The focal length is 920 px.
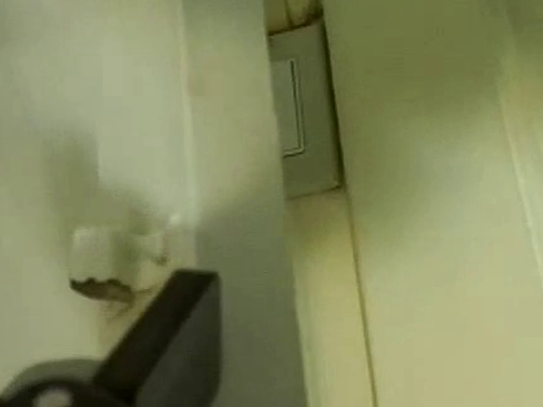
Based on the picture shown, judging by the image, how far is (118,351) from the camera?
122 mm

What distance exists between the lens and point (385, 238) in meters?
0.505

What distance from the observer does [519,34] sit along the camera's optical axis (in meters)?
0.610

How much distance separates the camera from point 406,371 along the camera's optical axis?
477 mm

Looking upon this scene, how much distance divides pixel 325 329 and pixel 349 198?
0.076 metres

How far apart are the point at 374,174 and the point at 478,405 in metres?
0.139

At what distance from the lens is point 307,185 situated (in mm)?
534

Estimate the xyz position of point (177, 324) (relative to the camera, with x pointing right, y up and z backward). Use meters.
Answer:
(-0.013, -0.017, -0.130)

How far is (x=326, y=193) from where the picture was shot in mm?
532

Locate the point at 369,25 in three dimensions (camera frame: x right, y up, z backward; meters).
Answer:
(0.060, 0.109, -0.560)

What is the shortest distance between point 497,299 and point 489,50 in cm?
15.2

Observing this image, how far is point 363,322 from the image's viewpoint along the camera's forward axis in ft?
1.623

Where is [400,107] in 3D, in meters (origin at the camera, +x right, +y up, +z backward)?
(0.075, 0.056, -0.533)

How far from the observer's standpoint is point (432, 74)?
0.536m

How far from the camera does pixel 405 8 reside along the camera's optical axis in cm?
55.9
